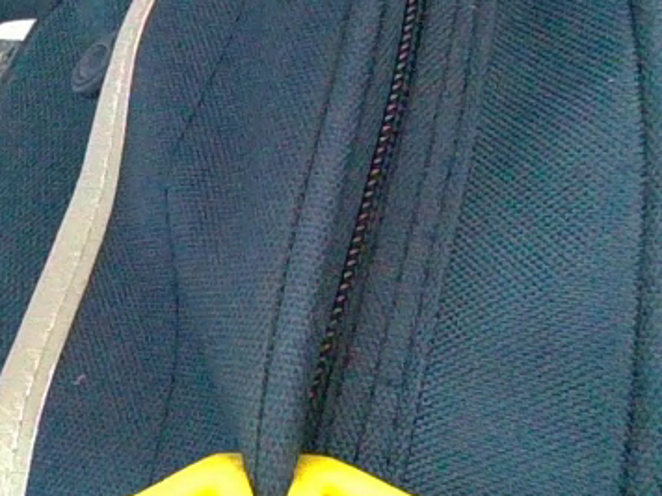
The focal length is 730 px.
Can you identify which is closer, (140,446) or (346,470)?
(346,470)

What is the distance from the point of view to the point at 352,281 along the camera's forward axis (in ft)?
0.318

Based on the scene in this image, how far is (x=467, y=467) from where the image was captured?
9.1 centimetres

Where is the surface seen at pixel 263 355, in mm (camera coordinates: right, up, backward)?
(-8, -13, -89)

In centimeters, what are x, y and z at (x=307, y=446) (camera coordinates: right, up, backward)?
(-0.3, -2.5, -9.1)

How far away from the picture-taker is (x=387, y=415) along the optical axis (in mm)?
92

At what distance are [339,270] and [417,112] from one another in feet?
0.093

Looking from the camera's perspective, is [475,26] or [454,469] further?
[475,26]

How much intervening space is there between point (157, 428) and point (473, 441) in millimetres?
49

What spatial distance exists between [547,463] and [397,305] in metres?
0.026

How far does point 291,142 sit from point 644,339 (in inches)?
2.08

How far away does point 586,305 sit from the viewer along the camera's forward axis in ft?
0.326

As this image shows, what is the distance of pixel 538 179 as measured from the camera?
0.107m

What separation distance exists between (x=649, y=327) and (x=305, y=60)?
5.9cm

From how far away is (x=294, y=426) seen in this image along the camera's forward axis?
86mm

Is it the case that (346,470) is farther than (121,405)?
No

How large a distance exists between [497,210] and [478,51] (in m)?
0.027

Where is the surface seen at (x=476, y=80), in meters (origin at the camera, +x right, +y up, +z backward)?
(0.022, 0.025, -0.111)

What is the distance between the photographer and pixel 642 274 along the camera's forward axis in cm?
10.0

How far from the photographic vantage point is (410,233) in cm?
10.1

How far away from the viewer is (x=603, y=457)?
0.092 meters
